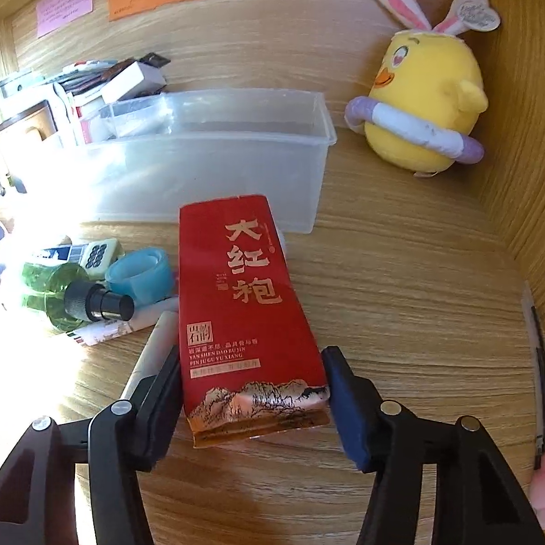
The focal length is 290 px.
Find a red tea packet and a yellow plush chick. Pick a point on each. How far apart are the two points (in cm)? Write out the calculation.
Red tea packet: at (249, 358), depth ~ 9.9 cm
Yellow plush chick: at (428, 76), depth ~ 17.3 cm
Gap across the image ~ 27.2 cm
Depth gap = 17.3 - 9.9 = 7.4 cm
Distance = sqrt(gap across the image**2 + depth gap**2) = sqrt(27.2**2 + 7.4**2) = 28.2 cm
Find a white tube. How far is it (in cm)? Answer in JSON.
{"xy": [163, 337], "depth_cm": 13.0}
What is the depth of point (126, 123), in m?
0.290
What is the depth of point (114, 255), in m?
0.172
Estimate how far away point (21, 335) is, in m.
0.145
